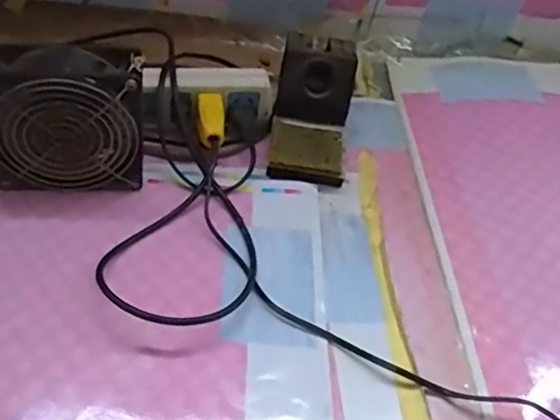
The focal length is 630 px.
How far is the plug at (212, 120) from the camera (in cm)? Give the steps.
Edge pixels: (208, 91), (212, 148)
Actual size ≈ 5.1 cm
Size in the image = sqrt((212 - 208)^2 + (148 - 91)^2) = 57 px
Distance from the camera = focal length * actual size / size in the image = 630 * 5.1 / 57 = 56.4 cm
